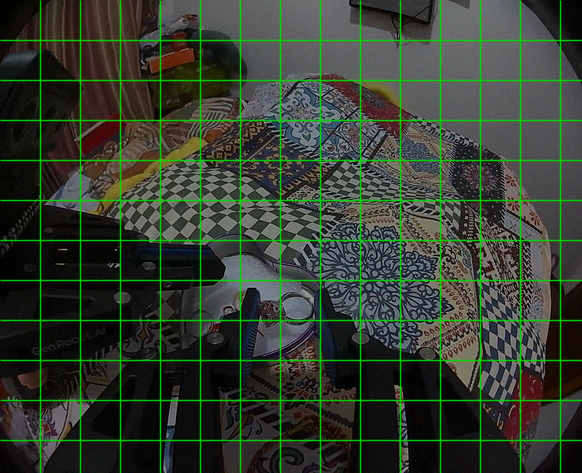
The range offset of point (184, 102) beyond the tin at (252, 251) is 726 mm.
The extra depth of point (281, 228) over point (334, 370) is 140 mm.
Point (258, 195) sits 261 mm from the camera.
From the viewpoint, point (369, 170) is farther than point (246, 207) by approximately 95 mm.
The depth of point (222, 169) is 289 mm.
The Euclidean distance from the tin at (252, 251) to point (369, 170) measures 271 mm.
